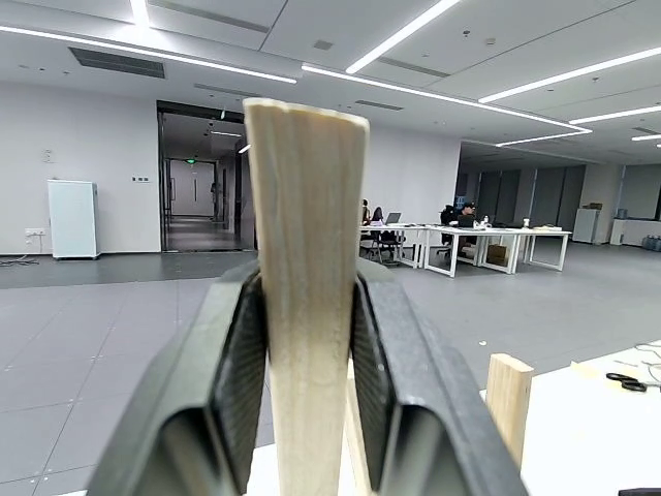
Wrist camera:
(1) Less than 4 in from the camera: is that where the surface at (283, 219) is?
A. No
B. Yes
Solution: B.
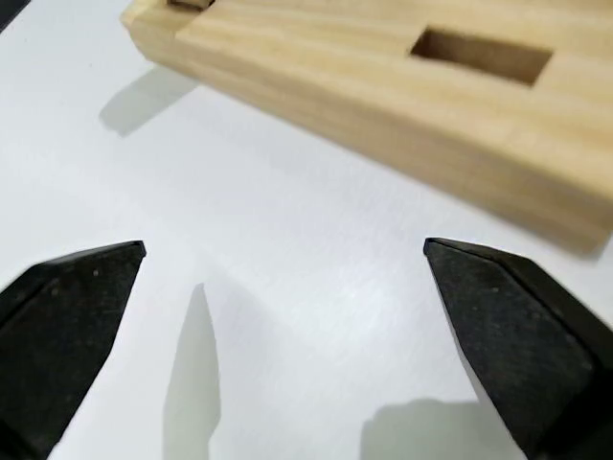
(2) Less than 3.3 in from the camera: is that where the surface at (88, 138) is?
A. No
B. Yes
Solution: A.
